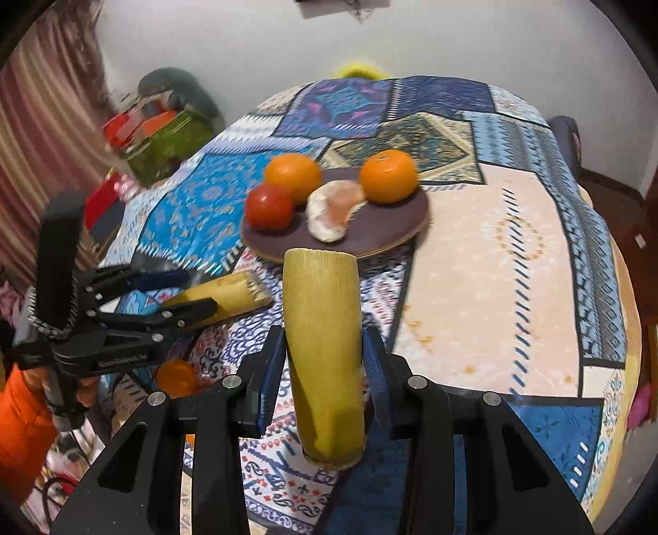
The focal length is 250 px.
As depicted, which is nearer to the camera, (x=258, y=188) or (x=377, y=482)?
(x=377, y=482)

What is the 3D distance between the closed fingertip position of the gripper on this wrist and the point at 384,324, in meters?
0.07

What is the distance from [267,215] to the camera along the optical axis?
0.758 feet

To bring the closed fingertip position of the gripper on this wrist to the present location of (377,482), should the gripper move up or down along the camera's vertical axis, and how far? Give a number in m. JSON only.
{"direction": "down", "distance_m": 0.097}

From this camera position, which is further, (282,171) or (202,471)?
(282,171)

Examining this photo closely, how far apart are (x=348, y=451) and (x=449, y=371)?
9.3 cm

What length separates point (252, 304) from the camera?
0.21 meters

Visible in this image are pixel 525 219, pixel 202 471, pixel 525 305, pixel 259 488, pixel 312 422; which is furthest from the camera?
pixel 525 219

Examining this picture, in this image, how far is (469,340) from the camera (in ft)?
0.51

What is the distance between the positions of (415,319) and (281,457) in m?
0.14

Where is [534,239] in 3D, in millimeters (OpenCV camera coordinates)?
(203, -32, 178)

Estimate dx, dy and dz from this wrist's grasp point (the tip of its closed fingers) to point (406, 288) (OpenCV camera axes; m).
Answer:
(0.065, -0.025, 0.061)

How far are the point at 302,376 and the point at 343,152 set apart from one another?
1.150ft

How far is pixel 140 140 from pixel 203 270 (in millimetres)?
1408

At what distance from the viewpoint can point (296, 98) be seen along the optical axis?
0.45 meters

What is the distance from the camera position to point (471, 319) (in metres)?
0.16

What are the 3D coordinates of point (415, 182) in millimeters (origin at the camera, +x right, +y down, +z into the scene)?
(96, -91, 234)

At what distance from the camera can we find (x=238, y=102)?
1.21m

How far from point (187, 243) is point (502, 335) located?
1.166 feet

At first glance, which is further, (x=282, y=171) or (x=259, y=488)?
(x=282, y=171)

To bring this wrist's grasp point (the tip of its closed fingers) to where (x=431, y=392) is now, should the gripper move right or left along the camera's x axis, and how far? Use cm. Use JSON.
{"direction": "right", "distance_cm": 3.3}

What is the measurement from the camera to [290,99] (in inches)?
17.74

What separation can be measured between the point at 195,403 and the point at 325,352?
5.6cm

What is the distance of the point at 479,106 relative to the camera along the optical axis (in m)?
0.31

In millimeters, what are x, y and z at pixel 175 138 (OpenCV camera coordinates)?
(-843, -776, 1142)

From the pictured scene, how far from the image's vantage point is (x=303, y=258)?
0.10 m

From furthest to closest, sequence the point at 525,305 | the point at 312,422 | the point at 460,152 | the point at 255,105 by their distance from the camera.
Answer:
the point at 255,105 → the point at 460,152 → the point at 525,305 → the point at 312,422
